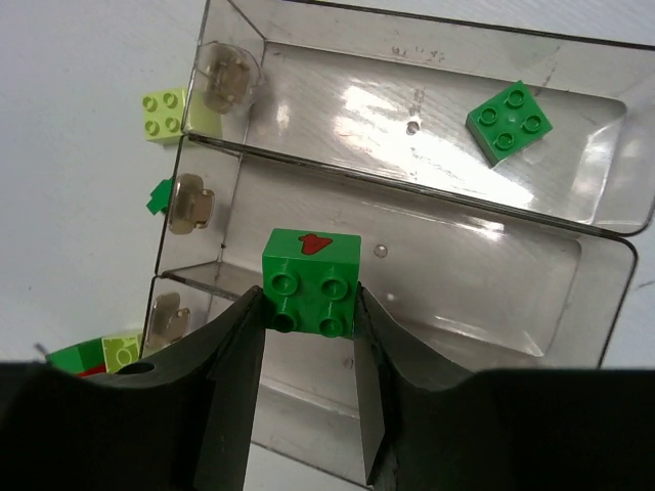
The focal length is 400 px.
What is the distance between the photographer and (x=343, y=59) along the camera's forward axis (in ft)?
0.834

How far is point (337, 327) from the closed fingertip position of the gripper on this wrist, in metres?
0.018

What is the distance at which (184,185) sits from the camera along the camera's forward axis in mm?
226

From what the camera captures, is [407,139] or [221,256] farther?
[221,256]

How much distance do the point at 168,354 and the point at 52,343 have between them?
0.322 m

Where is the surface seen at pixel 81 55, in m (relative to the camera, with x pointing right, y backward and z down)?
(-0.189, -0.304, -0.150)

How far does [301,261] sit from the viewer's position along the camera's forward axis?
0.127 meters

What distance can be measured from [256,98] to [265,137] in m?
0.026

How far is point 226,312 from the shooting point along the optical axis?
116 mm

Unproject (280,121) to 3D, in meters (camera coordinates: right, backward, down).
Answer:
(-0.031, -0.267, -0.087)

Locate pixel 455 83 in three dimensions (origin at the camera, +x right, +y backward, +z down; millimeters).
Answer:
(77, -238, -101)

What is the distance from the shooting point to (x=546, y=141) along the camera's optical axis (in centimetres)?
22.8

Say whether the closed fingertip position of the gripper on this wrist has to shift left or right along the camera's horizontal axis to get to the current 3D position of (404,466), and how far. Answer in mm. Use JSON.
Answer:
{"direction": "right", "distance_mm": 19}

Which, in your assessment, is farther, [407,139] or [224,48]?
[407,139]

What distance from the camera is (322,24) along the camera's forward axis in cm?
22.0

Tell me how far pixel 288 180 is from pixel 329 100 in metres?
0.058

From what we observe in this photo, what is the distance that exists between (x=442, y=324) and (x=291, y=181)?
0.443 feet

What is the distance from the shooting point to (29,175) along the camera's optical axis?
0.326 m

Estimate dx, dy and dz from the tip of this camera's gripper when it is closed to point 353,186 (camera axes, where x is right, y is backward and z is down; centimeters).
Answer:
(2.3, -10.9, -5.8)

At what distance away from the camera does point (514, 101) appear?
212mm

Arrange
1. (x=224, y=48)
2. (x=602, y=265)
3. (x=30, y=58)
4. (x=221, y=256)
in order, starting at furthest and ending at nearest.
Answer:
(x=30, y=58)
(x=221, y=256)
(x=224, y=48)
(x=602, y=265)

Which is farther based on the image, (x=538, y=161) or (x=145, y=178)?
(x=145, y=178)

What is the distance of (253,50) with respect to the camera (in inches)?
9.92

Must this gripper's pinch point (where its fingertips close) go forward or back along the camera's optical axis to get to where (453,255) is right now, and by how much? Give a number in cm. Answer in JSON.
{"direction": "forward", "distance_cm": 9.7}

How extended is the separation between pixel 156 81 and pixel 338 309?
0.813ft

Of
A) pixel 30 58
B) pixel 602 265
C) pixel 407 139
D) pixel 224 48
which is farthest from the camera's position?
pixel 30 58

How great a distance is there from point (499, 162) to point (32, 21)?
367mm
